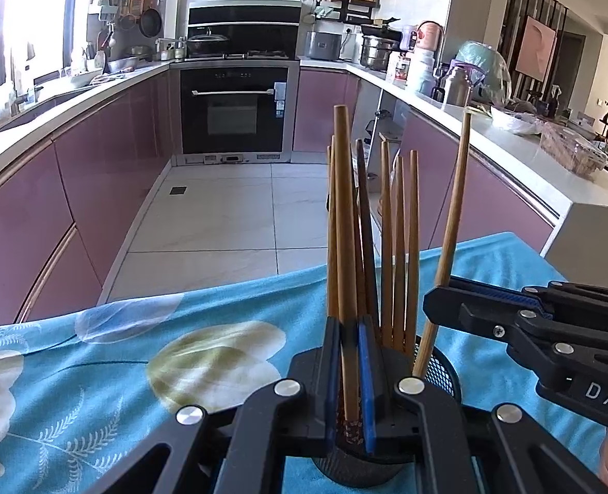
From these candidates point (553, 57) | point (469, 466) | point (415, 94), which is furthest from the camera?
point (553, 57)

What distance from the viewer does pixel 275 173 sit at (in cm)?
223.8

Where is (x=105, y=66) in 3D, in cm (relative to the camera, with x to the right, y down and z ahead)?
(-134.1, -113.7, 151.3)

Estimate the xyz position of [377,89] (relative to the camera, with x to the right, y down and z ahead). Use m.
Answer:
(0.376, -0.861, 1.544)

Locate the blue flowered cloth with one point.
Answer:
(85,376)

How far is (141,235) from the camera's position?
1566mm

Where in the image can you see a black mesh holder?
(439,373)

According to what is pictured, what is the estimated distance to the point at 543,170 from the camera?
54.6 cm

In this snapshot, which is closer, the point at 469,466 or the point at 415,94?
the point at 469,466

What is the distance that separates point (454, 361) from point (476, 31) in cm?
175.8

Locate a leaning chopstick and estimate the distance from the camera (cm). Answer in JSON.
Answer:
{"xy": [454, 221], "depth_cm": 14.0}

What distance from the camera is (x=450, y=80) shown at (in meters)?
1.02

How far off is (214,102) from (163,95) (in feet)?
1.25

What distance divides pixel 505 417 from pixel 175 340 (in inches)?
11.25

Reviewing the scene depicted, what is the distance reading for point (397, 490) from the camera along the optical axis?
0.588 ft

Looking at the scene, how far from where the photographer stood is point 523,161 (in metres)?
0.57

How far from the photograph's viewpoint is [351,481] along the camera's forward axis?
17.8 centimetres

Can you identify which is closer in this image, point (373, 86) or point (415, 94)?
point (415, 94)

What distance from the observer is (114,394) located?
0.735 feet

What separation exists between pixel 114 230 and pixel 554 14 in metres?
4.74
